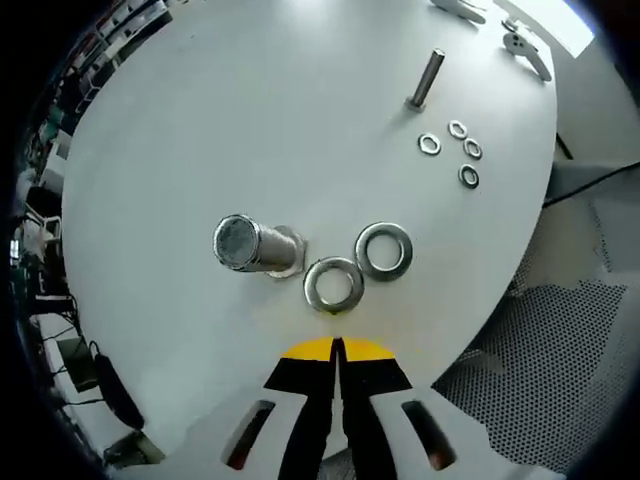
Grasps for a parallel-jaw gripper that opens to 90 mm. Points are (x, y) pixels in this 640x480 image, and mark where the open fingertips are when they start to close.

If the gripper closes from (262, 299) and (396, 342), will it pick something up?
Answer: No

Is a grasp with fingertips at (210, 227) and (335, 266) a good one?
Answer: Yes

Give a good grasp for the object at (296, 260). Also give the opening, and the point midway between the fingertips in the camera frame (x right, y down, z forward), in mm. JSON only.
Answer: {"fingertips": [[260, 193], [282, 308]], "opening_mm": 53, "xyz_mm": [-29, 2, 90]}

